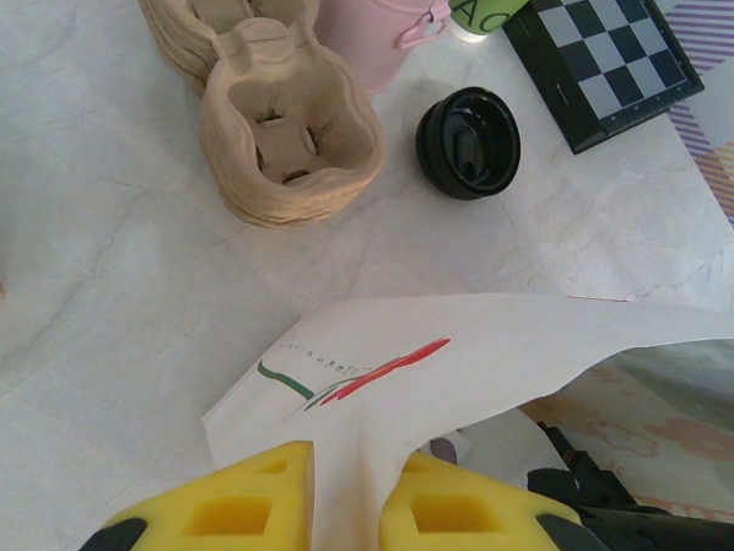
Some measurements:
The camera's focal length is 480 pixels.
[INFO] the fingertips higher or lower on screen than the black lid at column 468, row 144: Lower.
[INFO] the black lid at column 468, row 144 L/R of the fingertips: Right.
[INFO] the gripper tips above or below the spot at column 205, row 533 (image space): Above.
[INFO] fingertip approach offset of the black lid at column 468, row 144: 35.7 cm.
